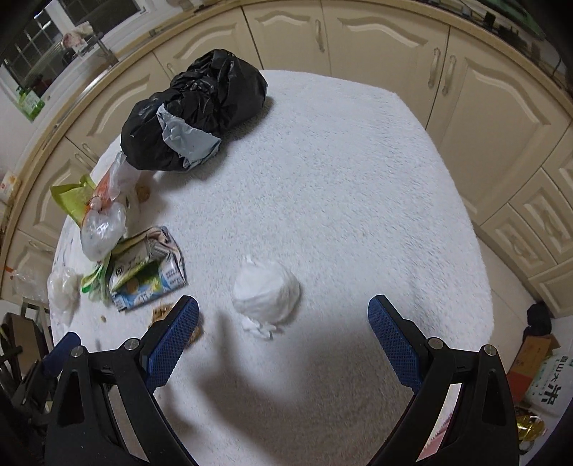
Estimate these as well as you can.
Check whether the collected trash seen at <265, 293> measures more than 3 inches from side to side. No
How far into the scene is the black plastic bag seen at <221, 91>, counting from the camera (inches)? Relative to the camera, the black plastic bag seen at <221, 91> sits at a depth of 5.9 inches.
Give me the direct distance from the black plastic bag seen at <221, 91> to the collected trash seen at <265, 293>. Give it in inches. Taking depth into account, the black plastic bag seen at <221, 91> and the collected trash seen at <265, 293> are 6.3 inches apart.
Say the depth of the collected trash seen at <265, 293>. Give it in inches. The collected trash seen at <265, 293> lies at roughly 4.3 inches from the camera.
